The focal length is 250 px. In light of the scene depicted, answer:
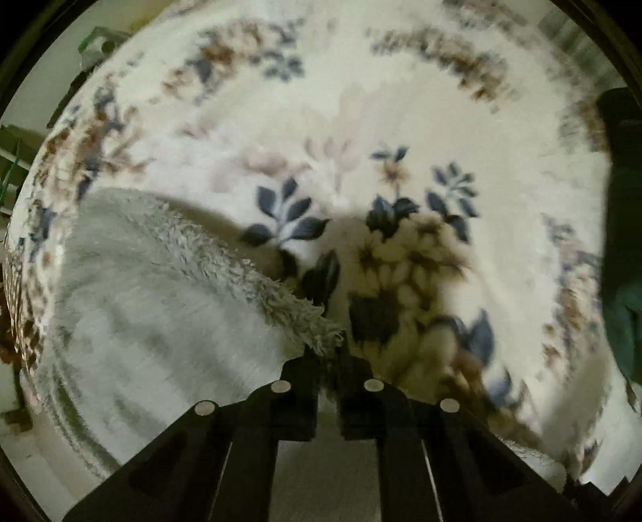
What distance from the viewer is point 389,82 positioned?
0.205 metres

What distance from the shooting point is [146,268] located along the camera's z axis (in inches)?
5.80

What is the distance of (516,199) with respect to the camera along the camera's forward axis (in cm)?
19.7

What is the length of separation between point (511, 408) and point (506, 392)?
27mm

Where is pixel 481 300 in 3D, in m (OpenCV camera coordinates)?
(0.149, 0.027, 0.192)

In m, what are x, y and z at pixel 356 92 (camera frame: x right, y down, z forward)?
(0.037, -0.187, 0.204)

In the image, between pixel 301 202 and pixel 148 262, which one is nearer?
pixel 148 262

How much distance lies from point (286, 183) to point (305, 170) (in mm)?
20

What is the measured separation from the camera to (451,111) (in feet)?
0.667

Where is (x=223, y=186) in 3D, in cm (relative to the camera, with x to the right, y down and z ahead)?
(-8.6, -7.6, 19.4)

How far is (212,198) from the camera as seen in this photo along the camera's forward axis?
0.193 metres

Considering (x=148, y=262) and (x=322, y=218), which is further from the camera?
(x=322, y=218)

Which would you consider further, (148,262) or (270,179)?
(270,179)

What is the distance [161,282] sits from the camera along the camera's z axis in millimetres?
147

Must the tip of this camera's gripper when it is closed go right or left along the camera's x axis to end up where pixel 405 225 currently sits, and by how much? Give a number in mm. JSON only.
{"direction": "right", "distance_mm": 72}

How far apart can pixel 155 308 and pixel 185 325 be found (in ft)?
0.093

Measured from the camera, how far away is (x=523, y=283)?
19.2 centimetres

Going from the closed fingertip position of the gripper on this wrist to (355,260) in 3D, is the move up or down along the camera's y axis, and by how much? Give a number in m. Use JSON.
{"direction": "up", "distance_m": 0.044}

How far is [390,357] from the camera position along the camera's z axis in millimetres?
187

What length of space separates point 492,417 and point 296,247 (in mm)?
273

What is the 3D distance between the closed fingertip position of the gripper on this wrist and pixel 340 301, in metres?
0.062

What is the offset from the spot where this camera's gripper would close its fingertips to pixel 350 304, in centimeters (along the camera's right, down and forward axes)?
(2.3, -1.0, 5.9)

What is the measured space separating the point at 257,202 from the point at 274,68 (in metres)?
0.174

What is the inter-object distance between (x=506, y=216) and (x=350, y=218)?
0.171 m

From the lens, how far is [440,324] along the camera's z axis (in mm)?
190
